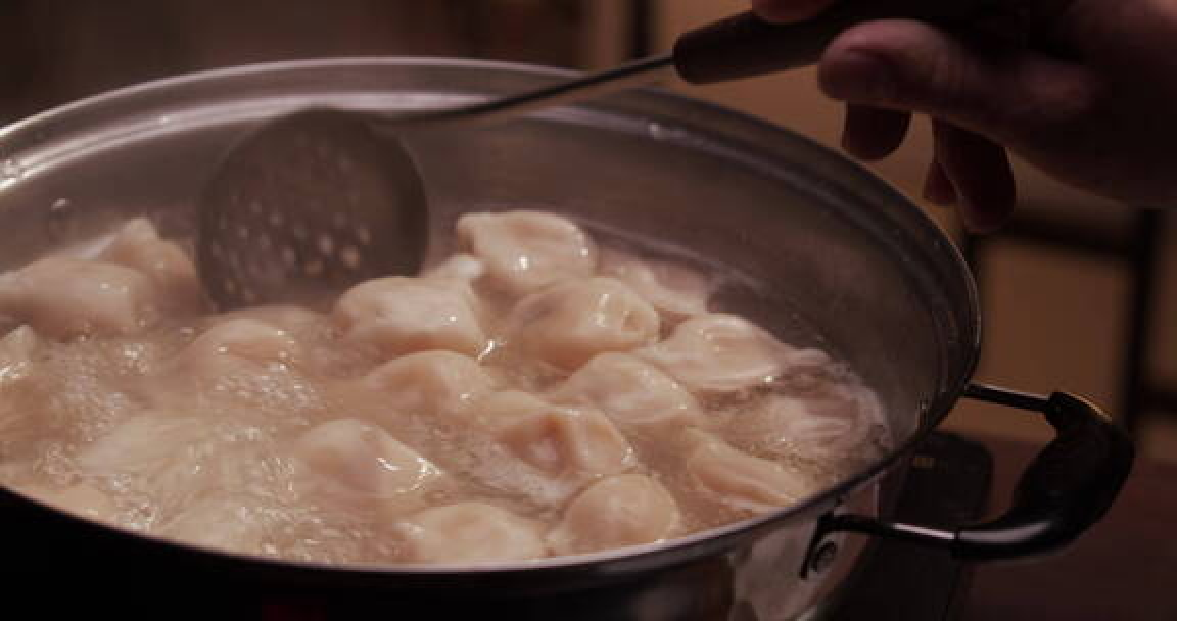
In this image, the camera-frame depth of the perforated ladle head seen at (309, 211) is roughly 0.63 meters.
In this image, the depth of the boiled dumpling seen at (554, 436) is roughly 0.55 meters.
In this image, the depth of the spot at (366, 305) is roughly 0.61 meters.
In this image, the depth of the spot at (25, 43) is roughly 0.77 meters.
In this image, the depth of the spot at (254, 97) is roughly 0.67 meters.
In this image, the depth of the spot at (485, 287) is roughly 0.66 meters.
